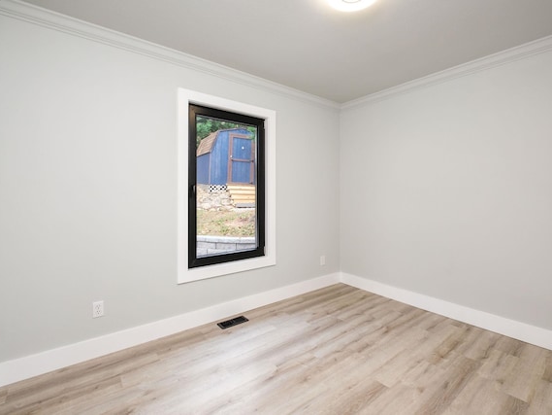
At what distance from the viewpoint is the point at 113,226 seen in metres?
2.30

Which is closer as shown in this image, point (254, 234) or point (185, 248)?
point (185, 248)

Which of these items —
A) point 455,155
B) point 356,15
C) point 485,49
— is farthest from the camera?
point 455,155

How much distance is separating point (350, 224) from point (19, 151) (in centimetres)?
339

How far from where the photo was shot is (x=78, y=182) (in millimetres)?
2155

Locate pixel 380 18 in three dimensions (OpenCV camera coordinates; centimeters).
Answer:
(76, -136, 199)

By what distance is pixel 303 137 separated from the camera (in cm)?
353

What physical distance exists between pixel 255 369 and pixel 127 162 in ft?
6.22

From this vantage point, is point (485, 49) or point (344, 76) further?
point (344, 76)

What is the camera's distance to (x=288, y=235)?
3.42 metres

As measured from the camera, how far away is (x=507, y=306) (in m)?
2.42

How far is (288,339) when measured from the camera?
2409 millimetres

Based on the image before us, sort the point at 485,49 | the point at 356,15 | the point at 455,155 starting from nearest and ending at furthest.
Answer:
the point at 356,15 → the point at 485,49 → the point at 455,155

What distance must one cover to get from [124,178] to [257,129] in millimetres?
1507

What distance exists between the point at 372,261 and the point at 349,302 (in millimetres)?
665

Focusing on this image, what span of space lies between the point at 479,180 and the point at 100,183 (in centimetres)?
334

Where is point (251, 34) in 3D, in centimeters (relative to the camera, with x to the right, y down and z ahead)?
(-19, -138, 225)

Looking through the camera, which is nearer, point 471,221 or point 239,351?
point 239,351

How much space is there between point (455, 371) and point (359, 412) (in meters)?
0.86

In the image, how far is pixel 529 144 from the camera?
7.53 feet

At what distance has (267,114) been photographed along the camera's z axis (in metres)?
3.18

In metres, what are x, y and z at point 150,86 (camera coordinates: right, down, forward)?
(-1.07, -1.03, 2.45)

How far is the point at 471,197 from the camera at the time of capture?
8.68ft
